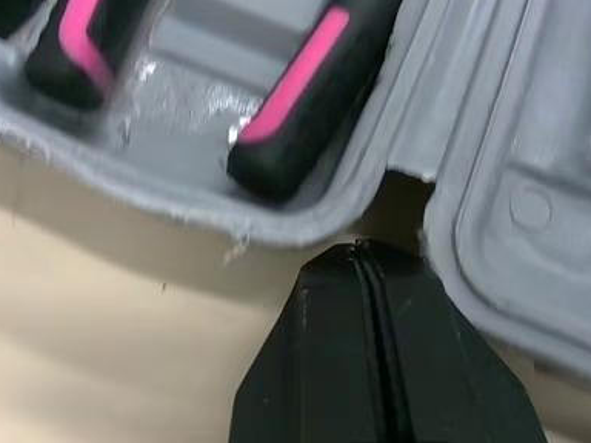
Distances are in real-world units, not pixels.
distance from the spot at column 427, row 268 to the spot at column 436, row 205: 1.2 cm
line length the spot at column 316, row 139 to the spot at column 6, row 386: 6.4 cm
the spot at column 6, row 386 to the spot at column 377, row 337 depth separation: 3.0 cm
